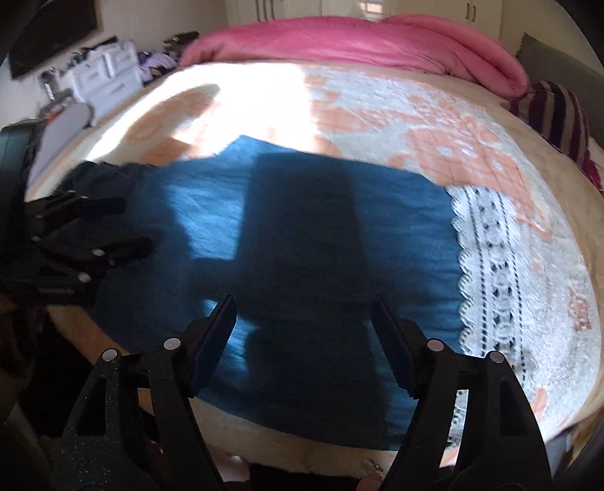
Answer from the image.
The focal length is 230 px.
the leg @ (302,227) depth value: 7 inches
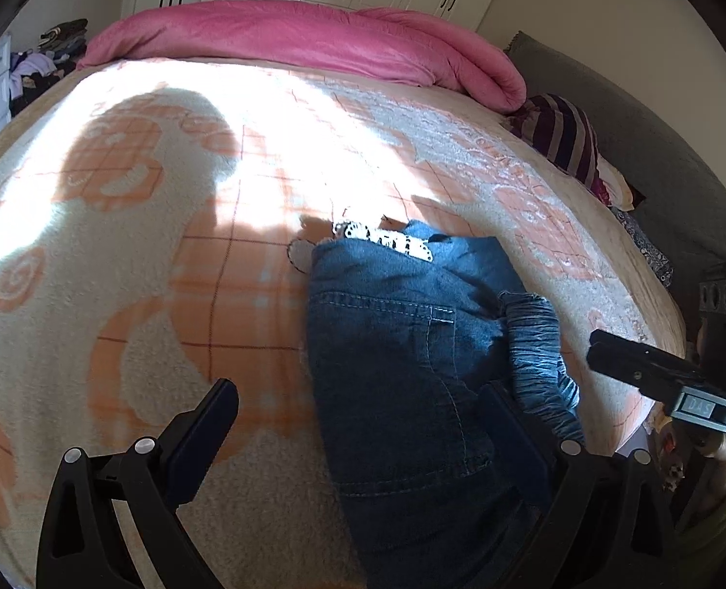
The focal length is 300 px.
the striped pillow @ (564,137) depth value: 31 inches
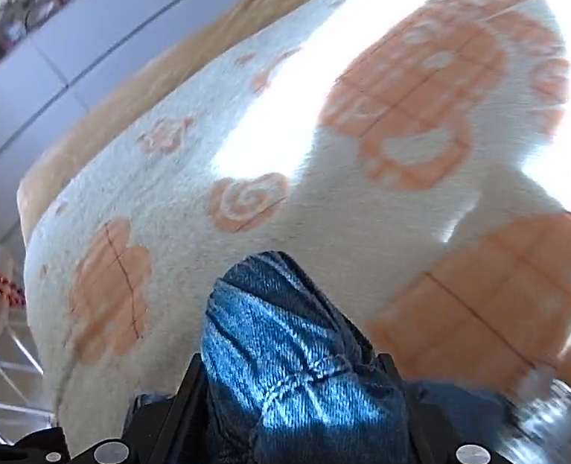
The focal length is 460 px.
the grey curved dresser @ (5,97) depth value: 40 inches
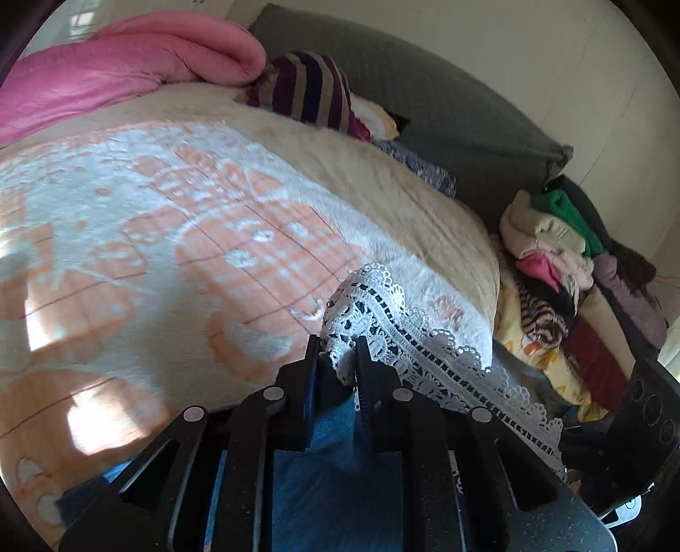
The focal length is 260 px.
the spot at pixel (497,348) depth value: 25 inches
